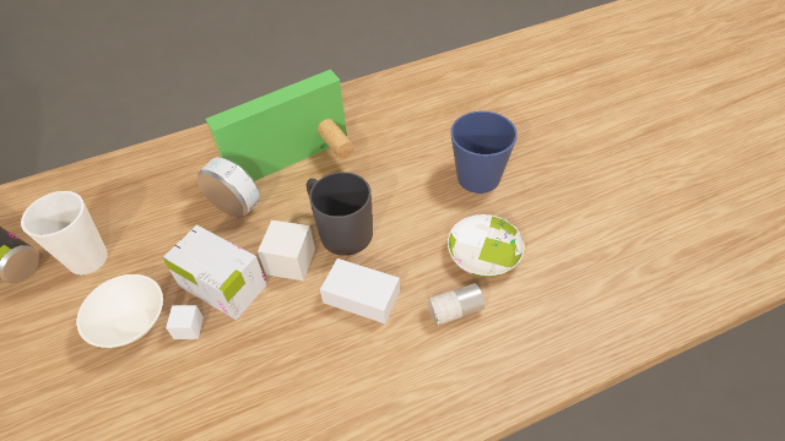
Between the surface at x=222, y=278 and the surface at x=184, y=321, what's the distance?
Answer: 0.069m
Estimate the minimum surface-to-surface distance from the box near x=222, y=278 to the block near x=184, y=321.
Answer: 0.018m
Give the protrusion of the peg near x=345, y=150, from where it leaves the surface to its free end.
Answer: 0.060m
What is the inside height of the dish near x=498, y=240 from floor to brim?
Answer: 0.016m
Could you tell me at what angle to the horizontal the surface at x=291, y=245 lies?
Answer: 0 degrees
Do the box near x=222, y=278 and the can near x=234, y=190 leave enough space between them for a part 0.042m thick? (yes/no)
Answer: yes
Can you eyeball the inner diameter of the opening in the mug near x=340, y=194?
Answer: 0.072m
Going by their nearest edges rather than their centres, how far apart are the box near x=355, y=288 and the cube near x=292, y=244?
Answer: 0.038m
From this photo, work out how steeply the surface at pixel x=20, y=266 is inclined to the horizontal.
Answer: 90 degrees
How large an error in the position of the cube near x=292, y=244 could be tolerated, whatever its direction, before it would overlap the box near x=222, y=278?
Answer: 0.012m
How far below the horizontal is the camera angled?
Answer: 51 degrees
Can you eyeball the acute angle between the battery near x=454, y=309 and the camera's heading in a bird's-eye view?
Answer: 73 degrees
